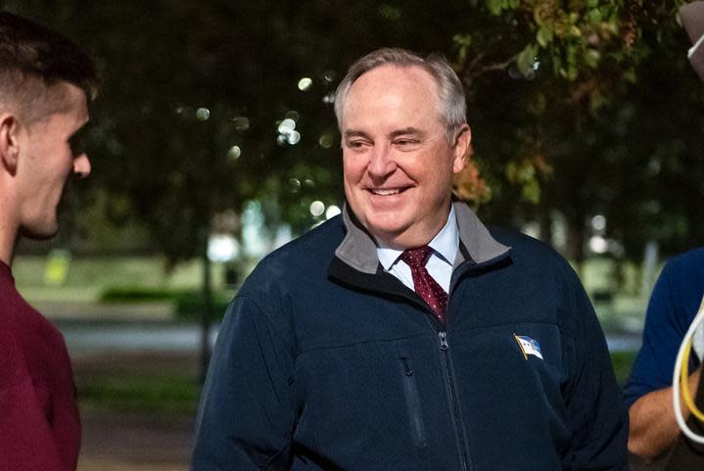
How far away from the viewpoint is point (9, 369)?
2437 millimetres

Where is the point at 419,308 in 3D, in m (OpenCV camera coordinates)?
(0.15, 0.17, 3.59)

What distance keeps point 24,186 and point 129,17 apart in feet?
40.9

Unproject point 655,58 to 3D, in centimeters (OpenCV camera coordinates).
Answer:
(136, -79, 703)

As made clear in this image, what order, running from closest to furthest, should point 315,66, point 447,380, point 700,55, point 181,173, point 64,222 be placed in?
point 700,55
point 447,380
point 315,66
point 181,173
point 64,222

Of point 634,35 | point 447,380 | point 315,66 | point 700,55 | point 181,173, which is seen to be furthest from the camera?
point 181,173

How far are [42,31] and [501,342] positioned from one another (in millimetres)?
1340

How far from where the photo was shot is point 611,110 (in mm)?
12763

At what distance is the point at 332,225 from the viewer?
152 inches

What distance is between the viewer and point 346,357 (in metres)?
3.53

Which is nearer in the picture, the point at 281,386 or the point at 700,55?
the point at 700,55

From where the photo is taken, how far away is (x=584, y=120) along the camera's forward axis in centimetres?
772

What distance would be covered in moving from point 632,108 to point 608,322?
18113mm

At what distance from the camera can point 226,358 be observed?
3564mm

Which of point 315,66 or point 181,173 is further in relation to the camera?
point 181,173

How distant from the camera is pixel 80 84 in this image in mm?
2828

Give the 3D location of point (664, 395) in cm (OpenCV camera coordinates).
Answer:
(77, 39, 387)

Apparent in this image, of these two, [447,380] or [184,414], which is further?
[184,414]

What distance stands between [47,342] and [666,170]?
1588cm

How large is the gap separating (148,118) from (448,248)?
11957 millimetres

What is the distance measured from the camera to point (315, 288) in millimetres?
3630

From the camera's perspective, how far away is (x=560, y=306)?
3776 mm

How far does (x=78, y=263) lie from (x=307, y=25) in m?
43.0
